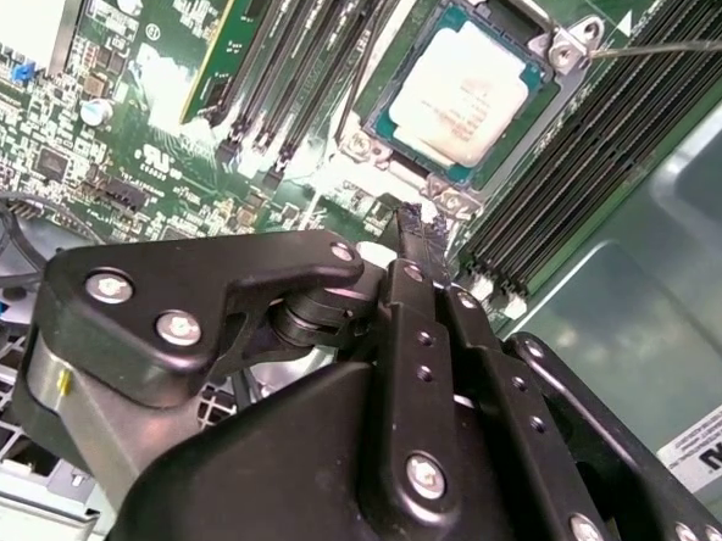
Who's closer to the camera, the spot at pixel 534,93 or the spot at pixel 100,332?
spot at pixel 100,332
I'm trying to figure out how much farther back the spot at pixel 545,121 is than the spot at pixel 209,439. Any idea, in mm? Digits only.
133
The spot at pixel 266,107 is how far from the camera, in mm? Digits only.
192
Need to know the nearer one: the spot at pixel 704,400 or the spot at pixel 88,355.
spot at pixel 88,355
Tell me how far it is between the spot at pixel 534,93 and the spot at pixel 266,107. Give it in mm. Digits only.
105
